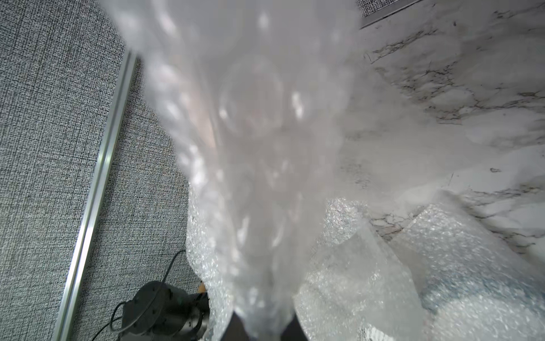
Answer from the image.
The distance separating the surface at (454, 285) and the surface at (149, 125) is roughly 0.801 m.
Measured from the camera, the farther of the surface at (454, 285) and the surface at (83, 28) is the surface at (83, 28).
The z-distance from the camera to the surface at (101, 285) is 0.585 m.
The z-distance from the camera to the surface at (446, 67) is 0.303 m.
